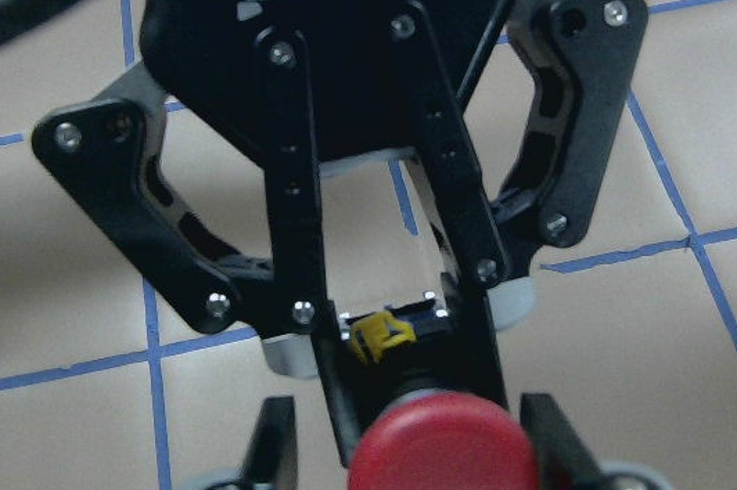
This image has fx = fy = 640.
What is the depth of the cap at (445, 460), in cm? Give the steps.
Real size ≈ 3.7 cm
Edges: (352, 460), (535, 460)
Size in pixels = 535 - 352 = 183 px
Depth = focal length · real size / size in pixels = 640 · 3.7 / 183 = 12.9 cm
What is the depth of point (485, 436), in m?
0.133
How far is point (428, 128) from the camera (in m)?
0.144
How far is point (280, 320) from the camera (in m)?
0.153
